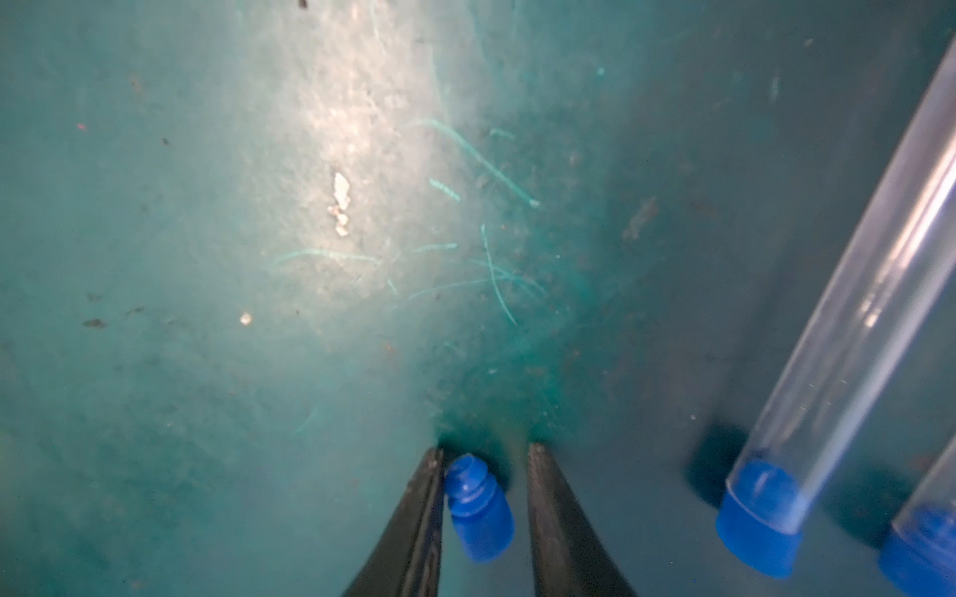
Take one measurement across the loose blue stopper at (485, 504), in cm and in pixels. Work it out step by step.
True size ≈ 1.5 cm
Edges: (451, 516), (505, 498)
Apparent size = √((505 - 451)² + (516 - 498)²) = 57 px
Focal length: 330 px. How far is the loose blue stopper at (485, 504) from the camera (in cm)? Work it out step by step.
Depth = focal length · true size / apparent size = 330 · 1.5 / 57 = 8.7 cm
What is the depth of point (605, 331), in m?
0.09
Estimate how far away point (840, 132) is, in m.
0.07
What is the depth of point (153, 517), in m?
0.11
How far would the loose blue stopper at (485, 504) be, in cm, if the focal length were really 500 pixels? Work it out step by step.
Depth = focal length · true size / apparent size = 500 · 1.5 / 57 = 13.2 cm
